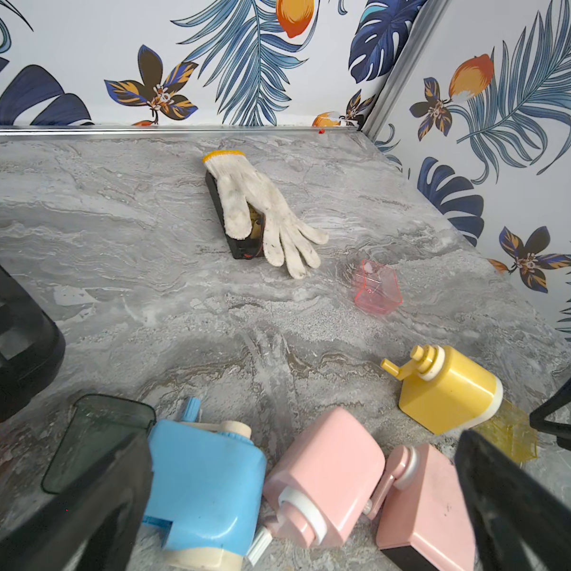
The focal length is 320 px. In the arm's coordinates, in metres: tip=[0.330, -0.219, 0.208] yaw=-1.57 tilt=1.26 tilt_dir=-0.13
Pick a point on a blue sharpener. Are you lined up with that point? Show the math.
Blue sharpener: pixel (201, 484)
Where the gripper would land if it went straight down: (218, 523)
Offset right in the image ≈ -0.014 m
Offset up in the image ≈ 0.017 m
Image right, in the arm's axes = (cos(yaw), sin(yaw)) = (cos(-1.57), sin(-1.57)) = (0.001, -1.000)
Image up, in the arm's axes = (-sin(yaw), cos(yaw)) = (1.000, 0.001)
Move = offset right × image right + offset up × image up = -0.014 × (0.001, -1.000) + 0.017 × (1.000, 0.001) = (0.017, 0.014) m
Goal = tip + move = (0.330, -0.219) + (0.017, 0.014) = (0.347, -0.205) m
Distance to move = √(0.017² + 0.014²) = 0.022 m
Lined up (within 0.02 m)? 0.022 ≥ 0.02, so no
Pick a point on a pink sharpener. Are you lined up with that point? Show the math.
Pink sharpener: pixel (325, 479)
Where the gripper would land if it went straight down: (218, 523)
Offset right in the image ≈ 0.060 m
Offset up in the image ≈ 0.021 m
Image right, in the arm's axes = (cos(yaw), sin(yaw)) = (cos(-1.57), sin(-1.57)) = (0.001, -1.000)
Image up, in the arm's axes = (-sin(yaw), cos(yaw)) = (1.000, 0.001)
Move = offset right × image right + offset up × image up = 0.060 × (0.001, -1.000) + 0.021 × (1.000, 0.001) = (0.021, -0.060) m
Goal = tip + move = (0.330, -0.219) + (0.021, -0.060) = (0.351, -0.279) m
Distance to move = √(0.021² + (-0.060)²) = 0.064 m
Lined up (within 0.02 m)? 0.064 ≥ 0.02, so no
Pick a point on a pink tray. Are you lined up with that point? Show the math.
Pink tray: pixel (377, 289)
Where the gripper would land if it went straight down: (218, 523)
Offset right in the image ≈ 0.182 m
Offset up in the image ≈ 0.263 m
Image right, in the arm's axes = (cos(yaw), sin(yaw)) = (cos(-1.57), sin(-1.57)) = (0.001, -1.000)
Image up, in the arm's axes = (-sin(yaw), cos(yaw)) = (1.000, 0.001)
Move = offset right × image right + offset up × image up = 0.182 × (0.001, -1.000) + 0.263 × (1.000, 0.001) = (0.263, -0.182) m
Goal = tip + move = (0.330, -0.219) + (0.263, -0.182) = (0.593, -0.401) m
Distance to move = √(0.263² + (-0.182)²) = 0.320 m
Lined up (within 0.02 m)? 0.320 ≥ 0.02, so no
